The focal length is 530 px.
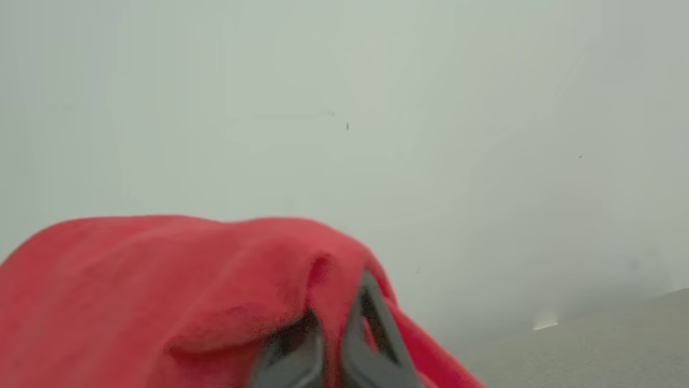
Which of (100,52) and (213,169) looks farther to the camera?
(213,169)

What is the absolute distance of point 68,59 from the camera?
545mm

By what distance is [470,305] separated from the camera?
1.01m

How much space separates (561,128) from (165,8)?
732mm

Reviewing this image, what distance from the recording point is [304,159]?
0.73 metres

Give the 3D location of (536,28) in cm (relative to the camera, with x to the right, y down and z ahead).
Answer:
(31.1, -26.7, 88.8)

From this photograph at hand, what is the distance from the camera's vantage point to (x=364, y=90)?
75.2 cm

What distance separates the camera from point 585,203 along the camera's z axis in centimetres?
111.3

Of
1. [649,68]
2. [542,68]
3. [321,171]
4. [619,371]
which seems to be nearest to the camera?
[619,371]

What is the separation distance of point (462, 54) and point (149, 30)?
1.519ft

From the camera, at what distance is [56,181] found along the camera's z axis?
0.57m

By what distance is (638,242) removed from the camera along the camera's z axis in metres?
1.28

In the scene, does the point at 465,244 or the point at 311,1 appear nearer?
the point at 311,1

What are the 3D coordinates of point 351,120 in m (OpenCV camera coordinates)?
(0.010, -0.102, 0.754)

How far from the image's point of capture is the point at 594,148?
42.11 inches

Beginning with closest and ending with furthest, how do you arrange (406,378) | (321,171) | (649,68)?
1. (406,378)
2. (321,171)
3. (649,68)

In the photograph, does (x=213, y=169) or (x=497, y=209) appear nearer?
(x=213, y=169)

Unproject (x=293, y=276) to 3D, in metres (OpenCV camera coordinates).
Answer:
(-0.009, 0.015, 0.092)

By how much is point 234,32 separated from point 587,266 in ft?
3.11

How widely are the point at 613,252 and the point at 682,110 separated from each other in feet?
1.13

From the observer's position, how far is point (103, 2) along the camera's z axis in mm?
551

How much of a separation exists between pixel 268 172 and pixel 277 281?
62.1 centimetres

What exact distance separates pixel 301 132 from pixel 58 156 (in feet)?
0.99
